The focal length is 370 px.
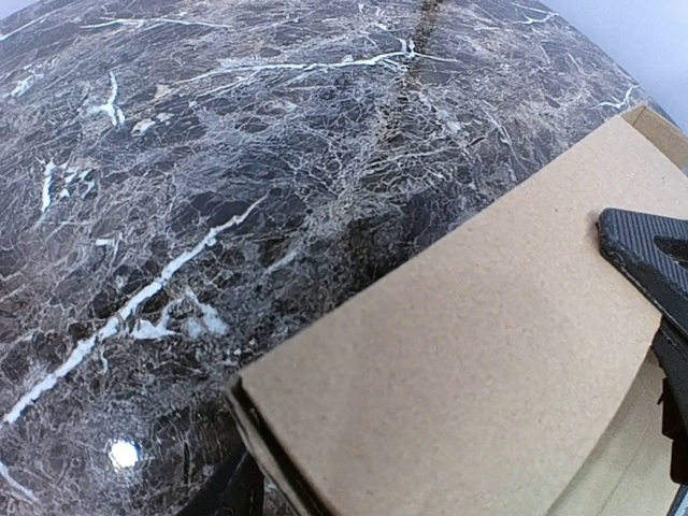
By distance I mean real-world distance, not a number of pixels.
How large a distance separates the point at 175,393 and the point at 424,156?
184 mm

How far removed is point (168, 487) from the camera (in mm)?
118

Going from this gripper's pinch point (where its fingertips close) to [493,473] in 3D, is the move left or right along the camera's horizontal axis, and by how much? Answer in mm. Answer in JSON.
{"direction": "right", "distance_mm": 20}

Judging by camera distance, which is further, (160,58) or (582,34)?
(582,34)

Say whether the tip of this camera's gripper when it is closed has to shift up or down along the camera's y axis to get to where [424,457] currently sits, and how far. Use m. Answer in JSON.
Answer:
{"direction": "up", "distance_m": 0.027}

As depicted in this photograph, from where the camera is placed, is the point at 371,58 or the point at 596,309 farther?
the point at 371,58

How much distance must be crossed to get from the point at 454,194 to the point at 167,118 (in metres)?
0.180

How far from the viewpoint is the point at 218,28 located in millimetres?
258

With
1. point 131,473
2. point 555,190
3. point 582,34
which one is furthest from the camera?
point 582,34

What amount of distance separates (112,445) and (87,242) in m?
0.100

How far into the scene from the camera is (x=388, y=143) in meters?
0.214

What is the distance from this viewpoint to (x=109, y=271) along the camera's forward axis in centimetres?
15.5

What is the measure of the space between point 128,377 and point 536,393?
0.492 ft

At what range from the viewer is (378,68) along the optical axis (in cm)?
25.1

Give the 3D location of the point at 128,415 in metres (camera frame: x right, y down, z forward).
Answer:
(-0.086, 0.065, 0.128)

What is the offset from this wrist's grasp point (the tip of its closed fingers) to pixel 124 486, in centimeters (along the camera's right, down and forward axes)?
(-8.9, 3.9, 2.2)

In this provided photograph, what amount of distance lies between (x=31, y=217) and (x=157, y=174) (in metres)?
0.082

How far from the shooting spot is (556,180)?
0.281 feet

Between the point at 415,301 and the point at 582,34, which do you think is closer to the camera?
the point at 415,301

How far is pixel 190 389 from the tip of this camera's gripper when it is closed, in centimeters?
7.7

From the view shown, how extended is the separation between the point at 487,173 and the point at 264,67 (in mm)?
169

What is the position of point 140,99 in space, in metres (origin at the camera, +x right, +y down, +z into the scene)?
(-0.131, -0.108, 0.209)

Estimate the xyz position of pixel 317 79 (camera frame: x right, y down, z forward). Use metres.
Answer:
(-0.012, -0.125, 0.235)

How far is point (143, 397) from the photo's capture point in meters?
0.133

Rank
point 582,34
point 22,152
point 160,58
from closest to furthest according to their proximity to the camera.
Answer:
point 22,152
point 160,58
point 582,34

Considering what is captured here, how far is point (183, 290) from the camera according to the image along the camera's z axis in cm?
15.6

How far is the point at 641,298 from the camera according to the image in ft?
0.215
